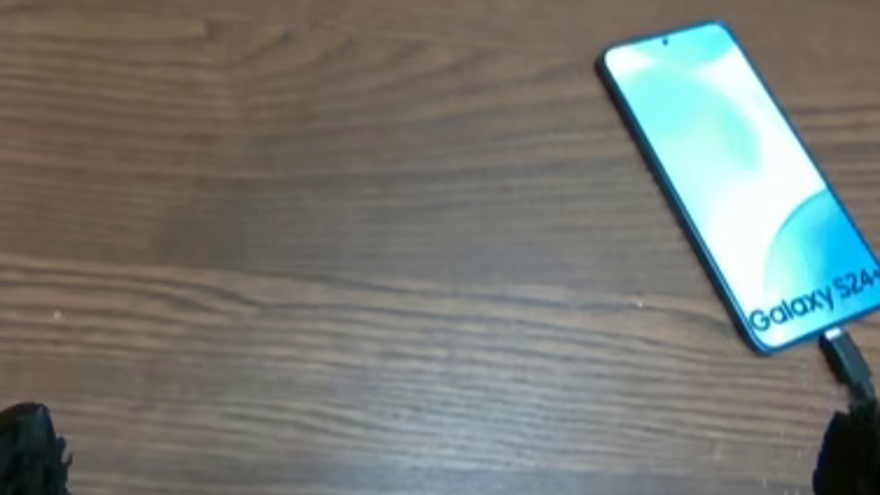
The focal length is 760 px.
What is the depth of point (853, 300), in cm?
32.3
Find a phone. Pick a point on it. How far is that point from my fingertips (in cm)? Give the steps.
Where the fingertips would meet: at (421, 449), depth ≈ 9.5 cm
Phone: at (797, 274), depth ≈ 32.6 cm
Ahead = object depth - fingertip depth = 32.6 - 9.5 = 23.1 cm
Right of the fingertips ≈ 16.0 cm
Down from the fingertips ≈ 0.7 cm
Total distance = √(ahead² + right² + down²) = √(23.1² + 16.0² + 0.7²) = 28.1 cm
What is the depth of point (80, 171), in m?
0.315
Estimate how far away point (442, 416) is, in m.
0.288
